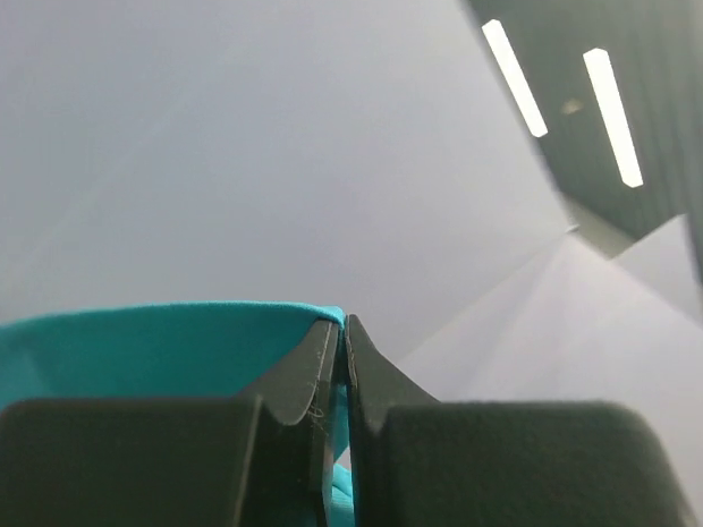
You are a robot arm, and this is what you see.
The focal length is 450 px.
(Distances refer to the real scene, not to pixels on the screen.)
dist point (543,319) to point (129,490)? roughly 114.8 cm
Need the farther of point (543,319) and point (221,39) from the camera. point (543,319)
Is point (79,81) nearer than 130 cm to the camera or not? yep
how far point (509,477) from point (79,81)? roughly 76.6 cm
